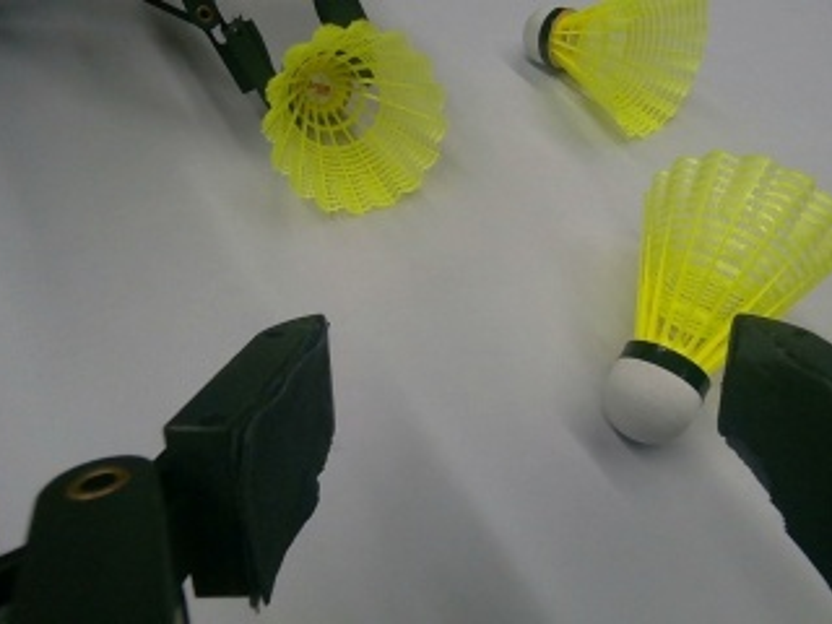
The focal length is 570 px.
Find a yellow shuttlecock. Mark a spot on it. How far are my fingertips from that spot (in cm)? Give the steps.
Where the fingertips would meet: pixel (521, 355), depth ≈ 11.2 cm
Yellow shuttlecock: pixel (354, 120), depth ≈ 22.0 cm
Forward = object depth - fingertip depth = 22.0 - 11.2 = 10.8 cm
Right of the fingertips ≈ -5.6 cm
Down from the fingertips ≈ -8.4 cm
Straight-line distance = sqrt(forward^2 + right^2 + down^2) = sqrt(10.8^2 + (-5.6)^2 + (-8.4)^2) = 14.8 cm
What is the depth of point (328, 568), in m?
0.142
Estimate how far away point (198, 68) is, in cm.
25.8
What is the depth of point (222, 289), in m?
0.189
